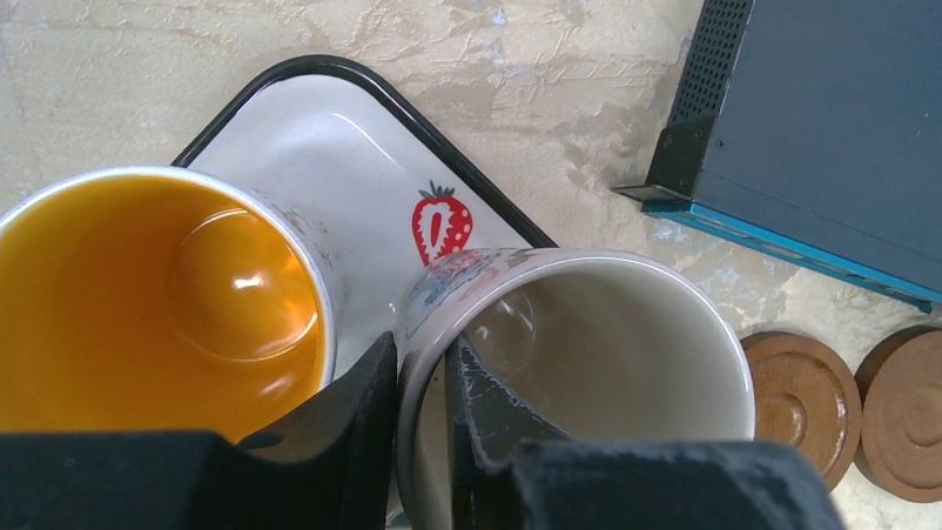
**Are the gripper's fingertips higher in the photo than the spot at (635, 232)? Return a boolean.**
false

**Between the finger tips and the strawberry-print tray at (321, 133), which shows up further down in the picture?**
the finger tips

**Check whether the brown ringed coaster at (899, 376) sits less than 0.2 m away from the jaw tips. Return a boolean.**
false

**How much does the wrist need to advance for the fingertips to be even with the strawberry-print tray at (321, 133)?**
11.8 cm

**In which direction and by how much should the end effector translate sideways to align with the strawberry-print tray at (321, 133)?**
5.3 cm to the left

